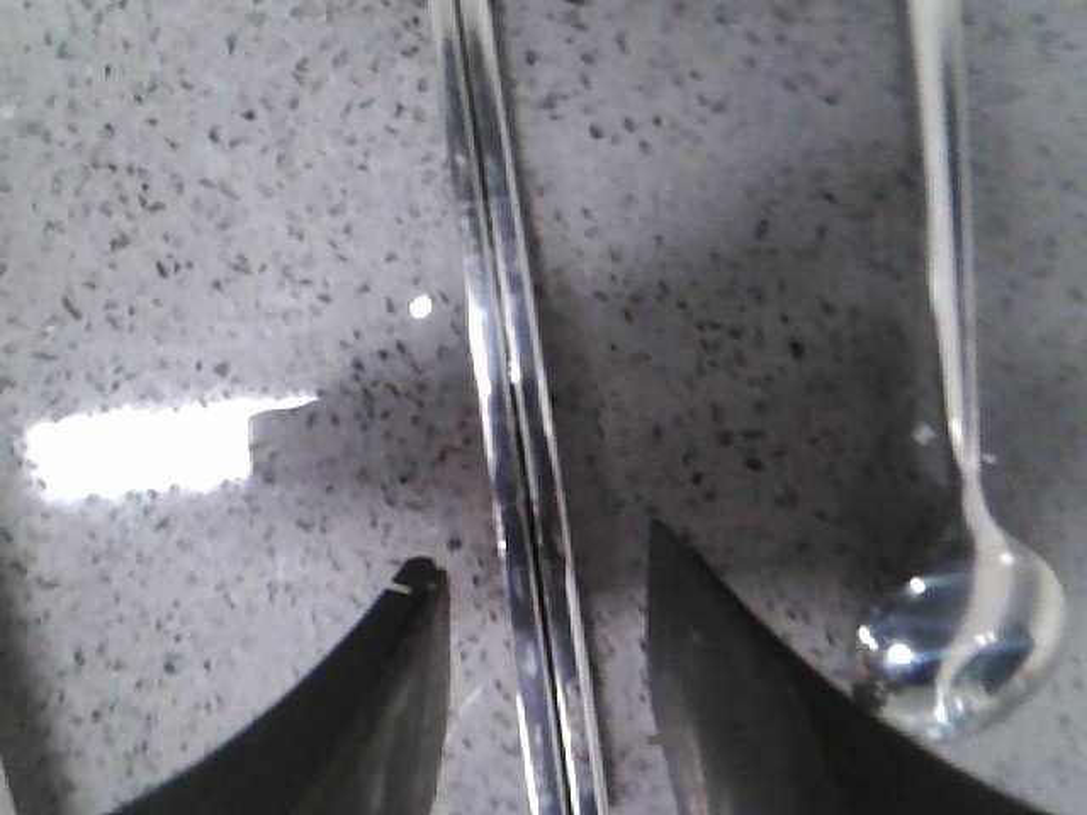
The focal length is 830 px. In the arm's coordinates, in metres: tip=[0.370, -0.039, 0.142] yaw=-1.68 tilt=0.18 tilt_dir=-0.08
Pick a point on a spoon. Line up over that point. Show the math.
Spoon: pixel (957, 644)
Where the gripper would land: (558, 542)
Offset right in the picture ≈ 0.071 m
Offset up in the picture ≈ -0.022 m
Picture right, in the arm's axes = (cos(yaw), sin(yaw)) = (cos(-1.68), sin(-1.68)) = (-0.109, -0.994)
Picture up, in the arm's axes = (-sin(yaw), cos(yaw)) = (0.994, -0.109)
Move = offset right × picture right + offset up × picture up = 0.071 × (-0.109, -0.994) + (-0.022) × (0.994, -0.109) = (-0.030, -0.068) m
New position = tip + move = (0.370, -0.039) + (-0.030, -0.068) = (0.340, -0.107) m
Length of the move = √((-0.030)² + (-0.068)²) = 0.074 m
Lined up before the move (within 0.02 m)? 0.074 ≥ 0.02, so no
